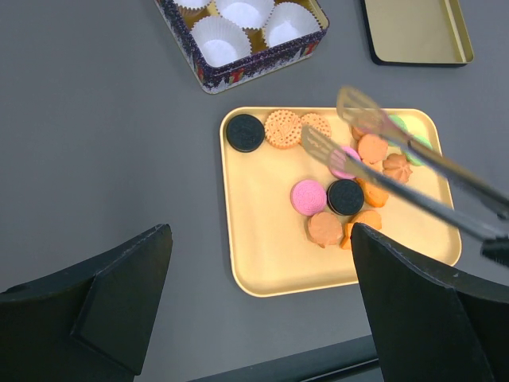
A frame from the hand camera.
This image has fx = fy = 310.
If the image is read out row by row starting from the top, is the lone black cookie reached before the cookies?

Yes

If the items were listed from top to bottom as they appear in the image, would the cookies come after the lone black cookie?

Yes

